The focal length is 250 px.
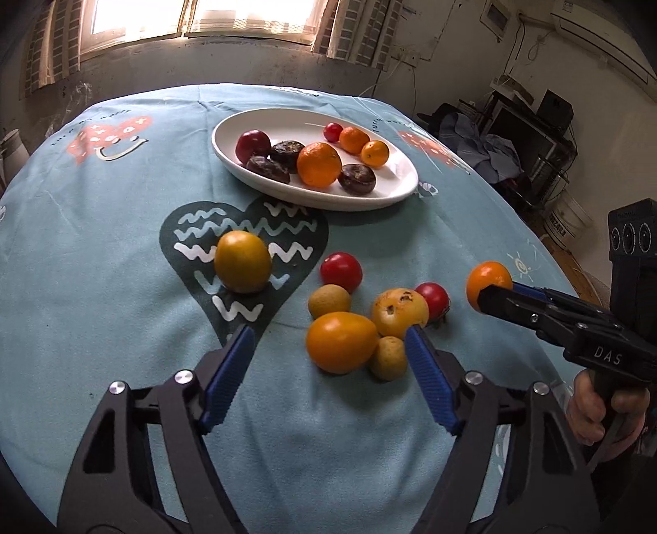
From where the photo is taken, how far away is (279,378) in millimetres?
134

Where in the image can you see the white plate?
[394, 193]

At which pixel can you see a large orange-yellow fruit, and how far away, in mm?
(341, 342), 128 mm

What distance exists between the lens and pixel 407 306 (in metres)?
0.153

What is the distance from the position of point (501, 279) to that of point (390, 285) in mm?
91

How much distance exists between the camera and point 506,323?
0.196 meters

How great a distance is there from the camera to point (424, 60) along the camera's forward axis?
955mm

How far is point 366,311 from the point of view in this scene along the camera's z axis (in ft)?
0.594

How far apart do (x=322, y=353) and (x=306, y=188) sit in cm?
17.0

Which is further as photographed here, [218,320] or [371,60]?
[371,60]

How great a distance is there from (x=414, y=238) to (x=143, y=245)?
0.244 m

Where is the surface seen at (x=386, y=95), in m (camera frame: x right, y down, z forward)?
(0.293, -0.834, 1.059)

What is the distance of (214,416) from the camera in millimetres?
62

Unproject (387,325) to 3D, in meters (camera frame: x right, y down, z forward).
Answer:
(0.038, 0.042, 0.157)

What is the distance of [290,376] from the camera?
136mm

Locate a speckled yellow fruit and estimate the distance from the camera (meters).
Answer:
(399, 312), 0.154 meters

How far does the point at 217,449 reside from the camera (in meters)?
0.095

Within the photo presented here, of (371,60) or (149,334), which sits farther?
(371,60)

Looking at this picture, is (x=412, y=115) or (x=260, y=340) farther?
(x=412, y=115)

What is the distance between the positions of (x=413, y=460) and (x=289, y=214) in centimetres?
21.6
